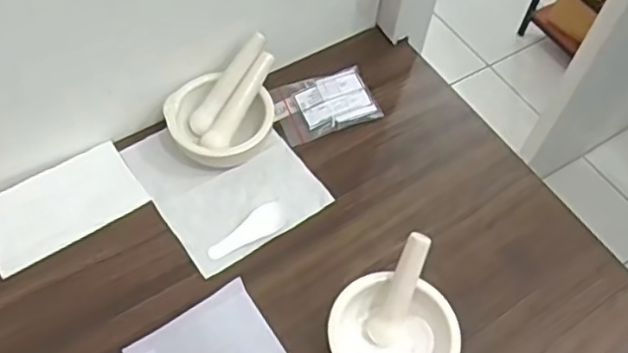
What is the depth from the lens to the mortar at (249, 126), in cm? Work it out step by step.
Edges: (163, 115), (274, 115)
Actual size parallel to the image plane ≈ 10.7 cm
Size in the image = 274 - 163 = 111 px
Focal length ≈ 640 px
Distance = focal length × actual size / size in the image = 640 × 10.7 / 111 = 61.7 cm
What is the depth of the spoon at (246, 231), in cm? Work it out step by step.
Edges: (208, 249), (283, 211)
Actual size parallel to the image plane ≈ 7.5 cm
Size in the image = √((283 - 208)² + (249 - 211)²) = 84 px
Distance = focal length × actual size / size in the image = 640 × 7.5 / 84 = 57.1 cm
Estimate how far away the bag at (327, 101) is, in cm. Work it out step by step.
Edges: (274, 121), (369, 89)
Actual size parallel to the image plane ≈ 10.3 cm
Size in the image = √((369 - 274)² + (121 - 89)²) = 100 px
Distance = focal length × actual size / size in the image = 640 × 10.3 / 100 = 65.9 cm
